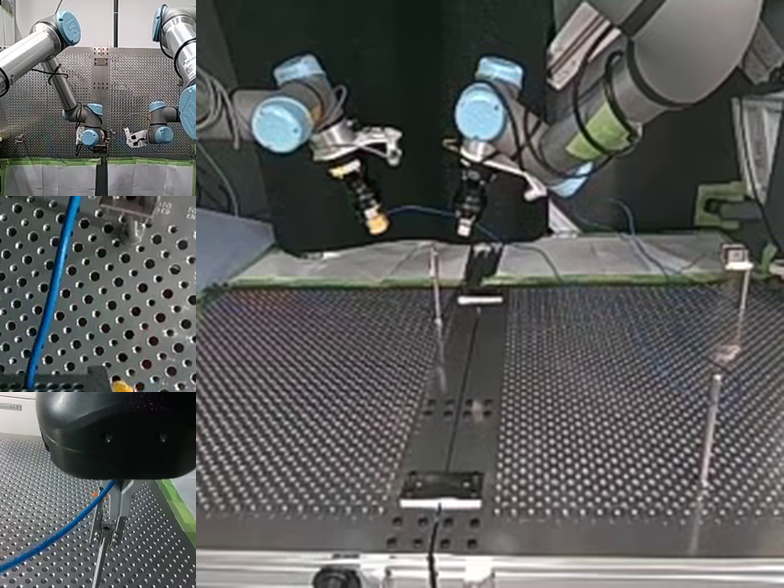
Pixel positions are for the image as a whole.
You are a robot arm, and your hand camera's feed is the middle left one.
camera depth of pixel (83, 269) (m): 0.36
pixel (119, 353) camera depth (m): 0.36
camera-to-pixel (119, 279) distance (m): 0.36
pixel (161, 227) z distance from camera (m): 0.36
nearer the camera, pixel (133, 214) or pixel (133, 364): pixel (133, 214)
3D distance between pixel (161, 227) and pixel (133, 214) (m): 0.12
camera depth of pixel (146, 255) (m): 0.36
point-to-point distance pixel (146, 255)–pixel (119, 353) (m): 0.08
